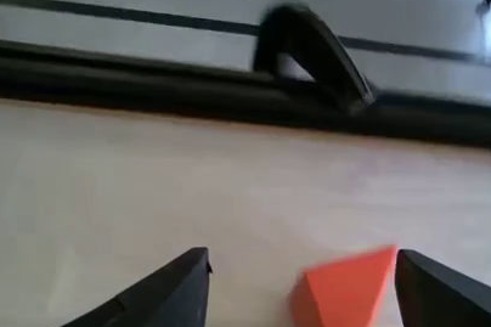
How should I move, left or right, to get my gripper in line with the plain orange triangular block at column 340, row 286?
Right

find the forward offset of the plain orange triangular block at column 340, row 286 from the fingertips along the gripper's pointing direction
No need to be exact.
0.02 metres

